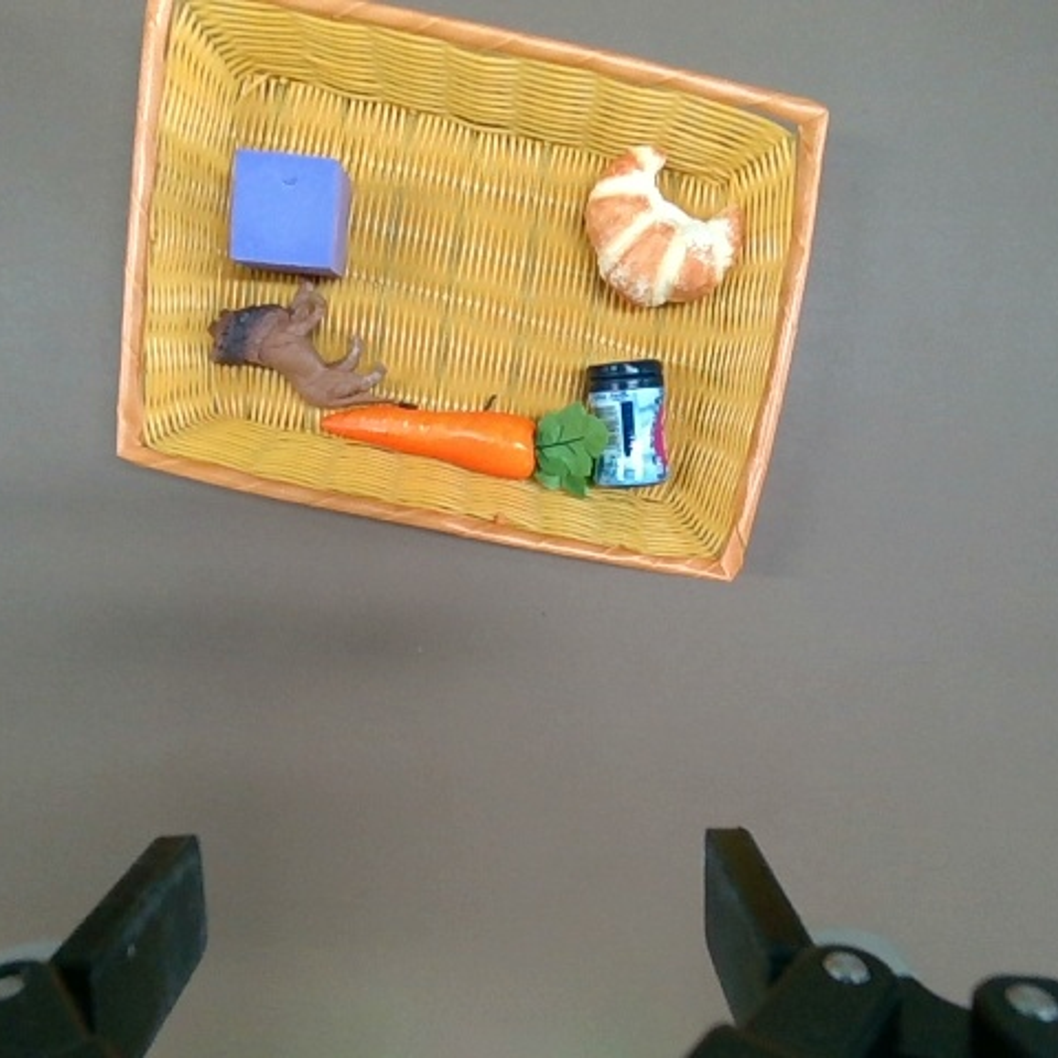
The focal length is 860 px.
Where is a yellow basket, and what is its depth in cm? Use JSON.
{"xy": [472, 133], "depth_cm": 54.8}
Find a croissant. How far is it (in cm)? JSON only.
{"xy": [664, 254], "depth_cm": 51.5}
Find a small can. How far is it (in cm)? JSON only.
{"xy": [624, 391], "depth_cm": 53.2}
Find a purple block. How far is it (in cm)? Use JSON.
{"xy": [292, 199], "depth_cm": 49.7}
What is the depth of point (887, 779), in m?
0.627
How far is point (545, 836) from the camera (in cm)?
62.9
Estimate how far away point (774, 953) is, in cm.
11.4
